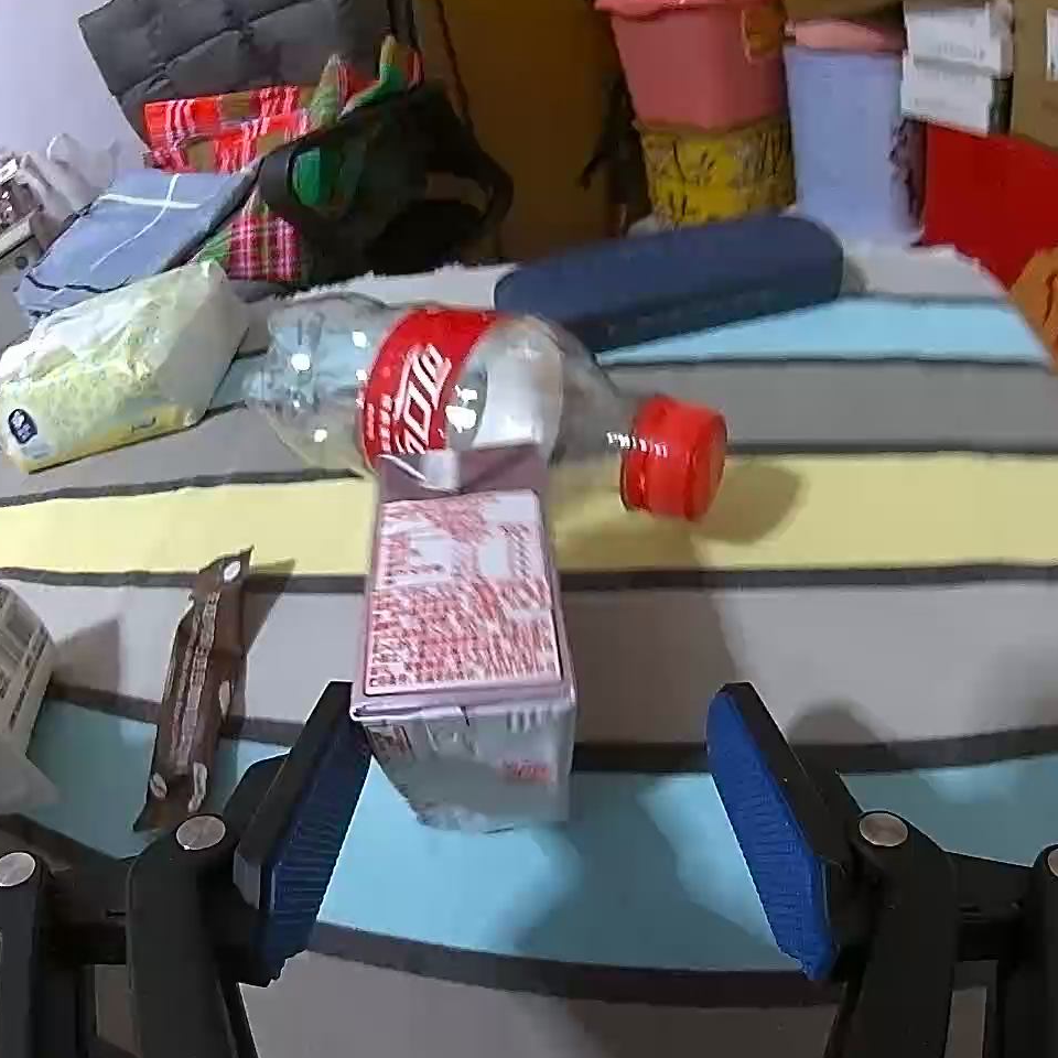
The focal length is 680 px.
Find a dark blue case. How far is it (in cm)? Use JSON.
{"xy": [692, 278], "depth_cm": 25.3}
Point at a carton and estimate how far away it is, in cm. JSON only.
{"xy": [466, 671], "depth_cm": 10.4}
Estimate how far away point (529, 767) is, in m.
0.114
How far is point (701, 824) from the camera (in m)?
0.132
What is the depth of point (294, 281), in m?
0.570
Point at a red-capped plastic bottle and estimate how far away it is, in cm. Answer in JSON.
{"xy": [356, 382], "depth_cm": 18.6}
